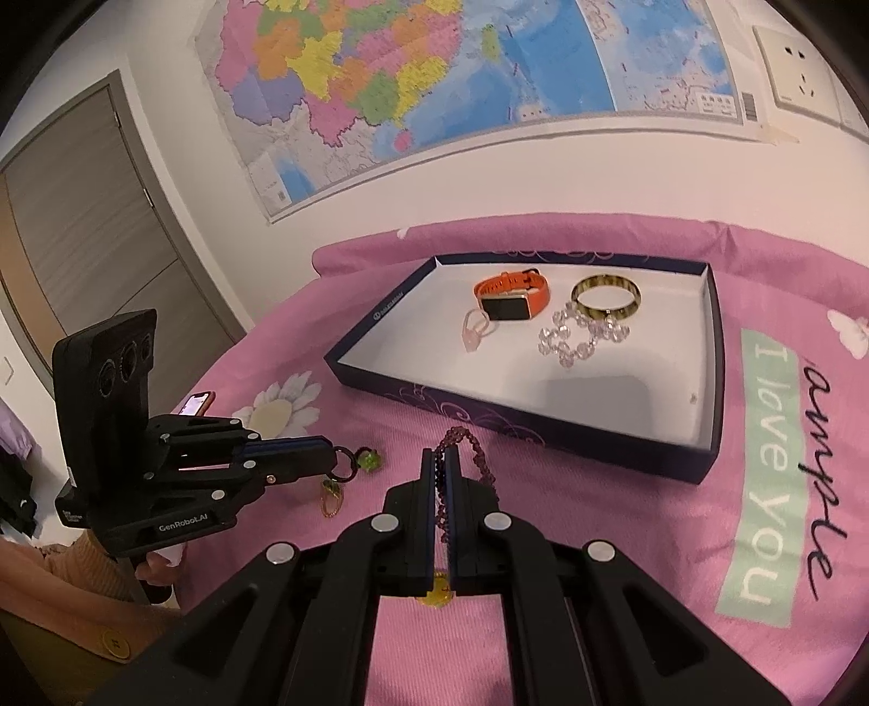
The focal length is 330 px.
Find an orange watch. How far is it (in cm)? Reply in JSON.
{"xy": [511, 295], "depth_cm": 26.4}
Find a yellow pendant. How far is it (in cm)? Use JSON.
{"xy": [439, 597], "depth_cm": 13.1}
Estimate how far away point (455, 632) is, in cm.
12.2
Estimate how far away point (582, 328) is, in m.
0.238
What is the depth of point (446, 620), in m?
0.128
